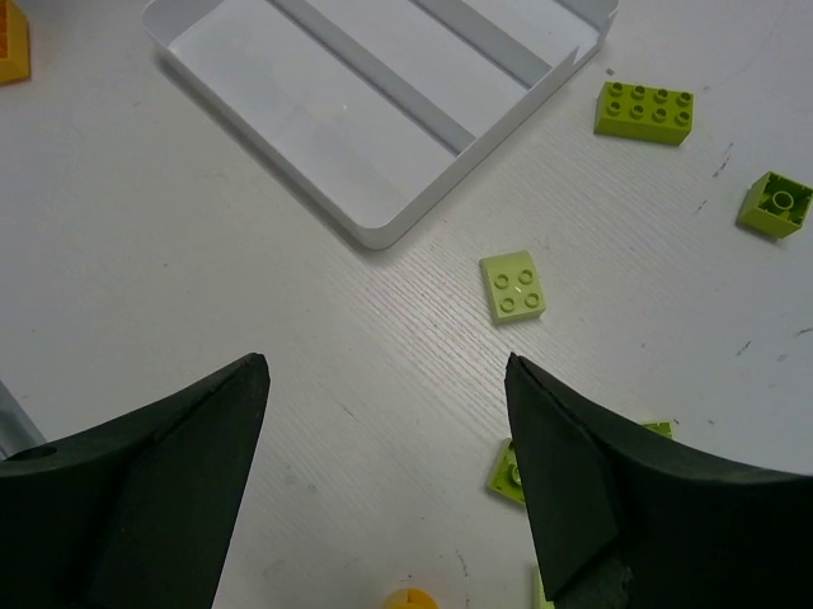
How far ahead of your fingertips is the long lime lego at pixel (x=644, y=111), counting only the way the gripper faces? ~9.9 in
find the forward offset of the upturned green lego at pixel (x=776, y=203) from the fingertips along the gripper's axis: ~7.2 in
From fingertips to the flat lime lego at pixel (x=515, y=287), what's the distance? ~7.6 in
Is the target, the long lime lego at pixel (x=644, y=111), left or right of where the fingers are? right
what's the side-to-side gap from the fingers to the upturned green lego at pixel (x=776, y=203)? right: 9.9 in
